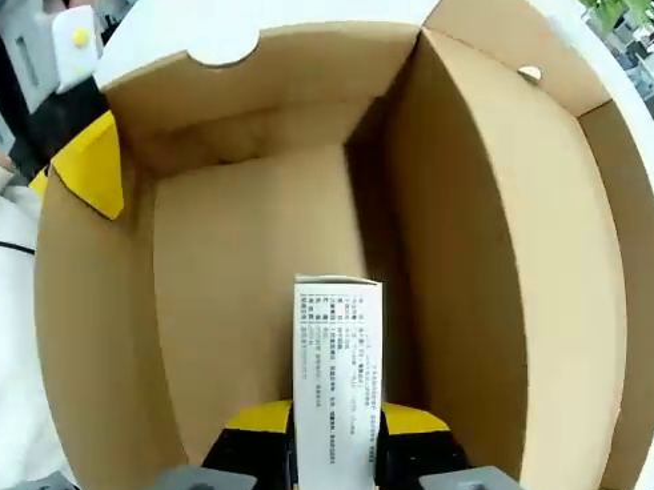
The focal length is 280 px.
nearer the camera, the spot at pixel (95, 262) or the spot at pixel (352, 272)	the spot at pixel (95, 262)
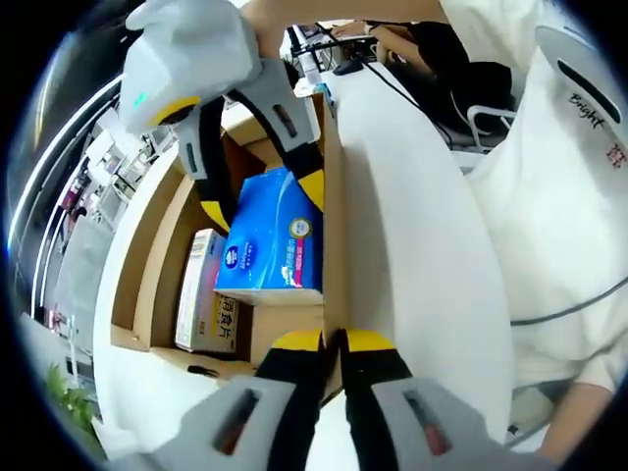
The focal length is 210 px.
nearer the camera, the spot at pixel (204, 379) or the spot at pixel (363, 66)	the spot at pixel (204, 379)
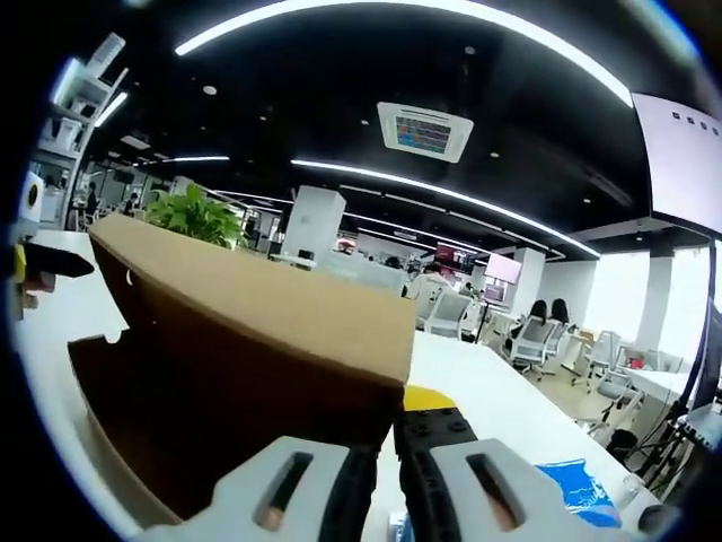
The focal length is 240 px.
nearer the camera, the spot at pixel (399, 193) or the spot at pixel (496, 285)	the spot at pixel (496, 285)
